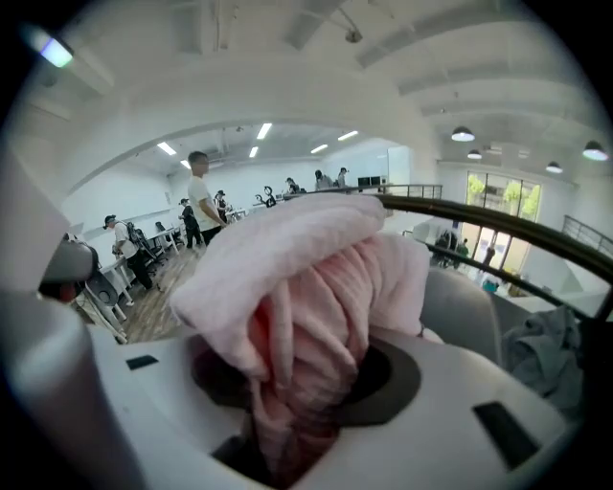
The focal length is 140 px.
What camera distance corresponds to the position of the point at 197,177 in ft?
4.191

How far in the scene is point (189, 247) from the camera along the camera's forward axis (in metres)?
3.978

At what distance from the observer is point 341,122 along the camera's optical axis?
6.574 ft

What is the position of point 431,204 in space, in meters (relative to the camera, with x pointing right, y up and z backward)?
(0.554, 0.194, -0.520)

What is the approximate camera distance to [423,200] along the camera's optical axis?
55.2cm

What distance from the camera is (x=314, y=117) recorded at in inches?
69.50

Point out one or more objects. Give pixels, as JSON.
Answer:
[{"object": "grey cloth", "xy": [540, 350]}]

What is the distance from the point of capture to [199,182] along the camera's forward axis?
1279 mm

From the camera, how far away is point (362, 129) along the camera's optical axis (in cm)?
225.4

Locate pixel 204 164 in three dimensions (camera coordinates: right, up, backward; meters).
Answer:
(-1.144, 0.920, -1.260)

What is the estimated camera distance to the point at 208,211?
4.437 ft
